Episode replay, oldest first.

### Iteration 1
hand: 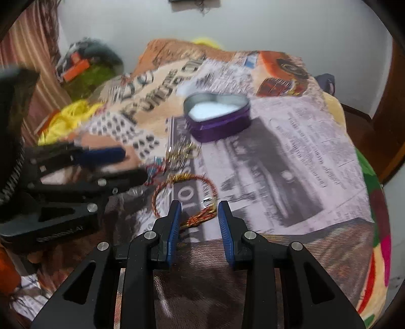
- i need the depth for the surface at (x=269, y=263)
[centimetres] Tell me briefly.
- 5.4 cm or so.
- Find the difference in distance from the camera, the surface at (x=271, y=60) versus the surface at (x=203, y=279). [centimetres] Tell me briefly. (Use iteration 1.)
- Around 39.2 cm, I think.
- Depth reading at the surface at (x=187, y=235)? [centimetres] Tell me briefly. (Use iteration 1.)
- Depth: 11.5 cm.

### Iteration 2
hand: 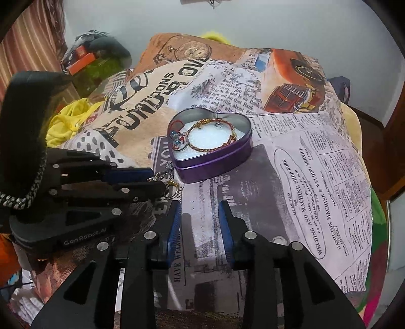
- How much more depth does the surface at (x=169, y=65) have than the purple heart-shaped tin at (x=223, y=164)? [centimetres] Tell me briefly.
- Approximately 14.8 cm.
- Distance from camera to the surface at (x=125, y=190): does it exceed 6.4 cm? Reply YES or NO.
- YES
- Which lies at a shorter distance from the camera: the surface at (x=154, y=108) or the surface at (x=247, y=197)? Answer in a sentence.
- I'd say the surface at (x=247, y=197).

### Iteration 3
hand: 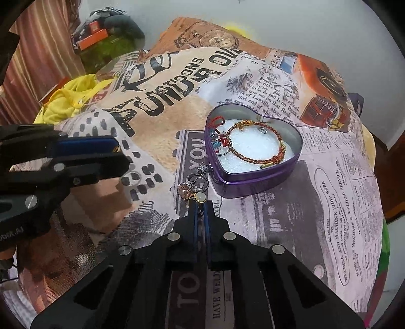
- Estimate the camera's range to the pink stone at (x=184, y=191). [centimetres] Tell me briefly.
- Close to 13.7 cm.
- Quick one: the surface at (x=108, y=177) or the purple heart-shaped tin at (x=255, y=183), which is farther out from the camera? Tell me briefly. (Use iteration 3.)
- the purple heart-shaped tin at (x=255, y=183)
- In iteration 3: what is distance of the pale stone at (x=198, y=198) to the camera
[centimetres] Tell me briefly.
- Around 12.3 cm.
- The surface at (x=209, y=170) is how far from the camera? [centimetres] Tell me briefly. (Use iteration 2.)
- Approximately 15.6 cm.
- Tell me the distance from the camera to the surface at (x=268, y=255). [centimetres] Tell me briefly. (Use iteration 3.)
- About 6.3 cm.
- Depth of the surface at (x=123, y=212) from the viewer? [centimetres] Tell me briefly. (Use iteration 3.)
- 11.3 cm, roughly.
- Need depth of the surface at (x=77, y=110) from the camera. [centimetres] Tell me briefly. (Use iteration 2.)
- Roughly 48.3 cm.
